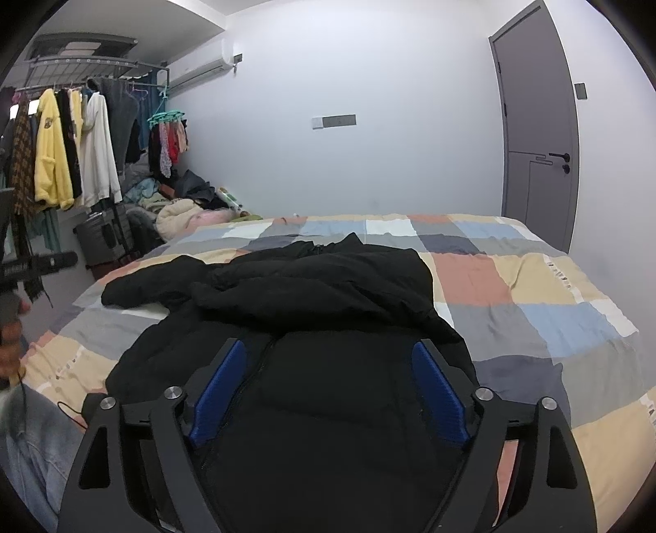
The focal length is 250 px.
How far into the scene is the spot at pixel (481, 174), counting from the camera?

About 1628 millimetres

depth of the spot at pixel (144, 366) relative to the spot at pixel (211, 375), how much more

About 240 millimetres

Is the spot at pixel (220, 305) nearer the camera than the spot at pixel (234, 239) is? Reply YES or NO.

YES

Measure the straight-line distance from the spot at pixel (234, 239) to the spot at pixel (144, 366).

About 728 millimetres

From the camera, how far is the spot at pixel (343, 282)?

About 394 millimetres

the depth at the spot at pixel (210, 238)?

About 1022 millimetres

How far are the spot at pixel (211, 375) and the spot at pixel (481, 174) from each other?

About 2183 millimetres

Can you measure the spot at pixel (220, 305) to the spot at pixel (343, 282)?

About 215 millimetres

